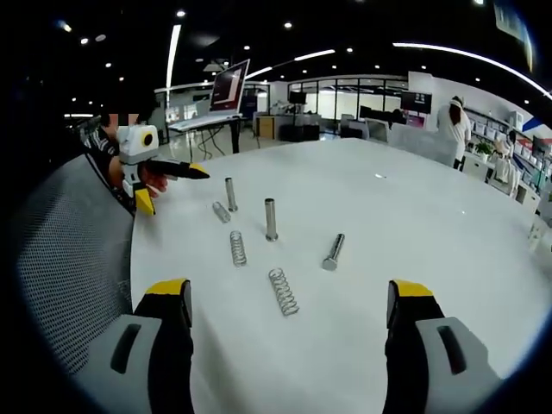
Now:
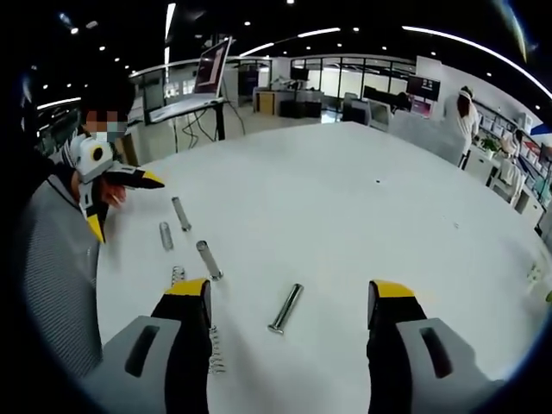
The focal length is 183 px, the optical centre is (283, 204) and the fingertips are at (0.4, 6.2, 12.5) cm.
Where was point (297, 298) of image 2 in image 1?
[341, 242]
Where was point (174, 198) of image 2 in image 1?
[227, 179]
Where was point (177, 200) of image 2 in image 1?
[229, 180]
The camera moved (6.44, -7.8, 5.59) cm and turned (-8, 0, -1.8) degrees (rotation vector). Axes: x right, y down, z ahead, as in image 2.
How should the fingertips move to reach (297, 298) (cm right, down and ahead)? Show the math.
Match in image 1: (341, 242)
Lens distortion: too large to triangulate
Depth ~ 17.9 cm
Right of the camera ~ 1.5 cm
Down from the camera ~ 10.2 cm
From the fingertips = (right, down, depth) - fingertips = (1.5, 10.2, 17.9) - (0.4, 6.2, 12.5) = (1.1, 4.0, 5.4) cm
Is that point where the fingertips would close? no
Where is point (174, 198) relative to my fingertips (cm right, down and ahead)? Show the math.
Match in image 1: (227, 179)
Lens distortion: too large to triangulate
Depth ~ 22.3 cm
Right of the camera ~ -15.1 cm
Down from the camera ~ -0.7 cm
From the fingertips = (right, down, depth) - fingertips = (-15.1, -0.7, 22.3) - (0.4, 6.2, 12.5) = (-15.5, -6.9, 9.8) cm
Is that point where the fingertips would close? no
